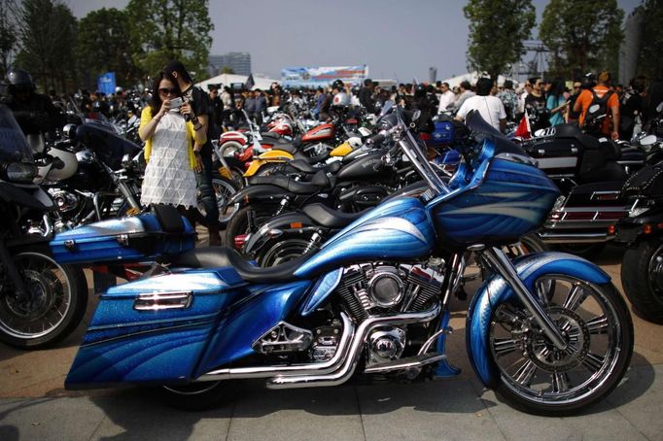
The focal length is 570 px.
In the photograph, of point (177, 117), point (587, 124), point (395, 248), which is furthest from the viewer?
point (587, 124)

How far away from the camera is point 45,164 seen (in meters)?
5.02

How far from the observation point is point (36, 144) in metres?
5.60

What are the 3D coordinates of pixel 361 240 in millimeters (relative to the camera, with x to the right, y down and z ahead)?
(144, 96, 2746)

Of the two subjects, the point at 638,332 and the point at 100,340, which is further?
the point at 638,332

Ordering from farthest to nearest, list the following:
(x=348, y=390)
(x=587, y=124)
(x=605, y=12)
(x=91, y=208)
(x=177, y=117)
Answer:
(x=605, y=12)
(x=587, y=124)
(x=91, y=208)
(x=177, y=117)
(x=348, y=390)

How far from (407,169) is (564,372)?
312 centimetres

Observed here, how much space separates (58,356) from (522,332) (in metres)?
2.92

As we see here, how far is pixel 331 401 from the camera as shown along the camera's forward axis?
3.10 m

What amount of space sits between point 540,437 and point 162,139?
3418mm

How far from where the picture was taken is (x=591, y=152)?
530 centimetres

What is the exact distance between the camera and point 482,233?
275 centimetres

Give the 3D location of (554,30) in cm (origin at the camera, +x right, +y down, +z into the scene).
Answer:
(1855, -1581, 4719)

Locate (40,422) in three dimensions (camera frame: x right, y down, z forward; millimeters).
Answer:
(-1522, 1055, 2967)

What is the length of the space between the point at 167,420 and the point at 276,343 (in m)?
0.76

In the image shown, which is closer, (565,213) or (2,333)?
(2,333)

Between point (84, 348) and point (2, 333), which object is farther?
point (2, 333)

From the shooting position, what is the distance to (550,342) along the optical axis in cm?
288

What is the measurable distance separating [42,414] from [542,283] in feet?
9.03

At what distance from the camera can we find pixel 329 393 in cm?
317

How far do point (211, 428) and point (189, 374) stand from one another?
0.35m

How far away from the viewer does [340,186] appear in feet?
18.4

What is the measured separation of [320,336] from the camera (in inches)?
112
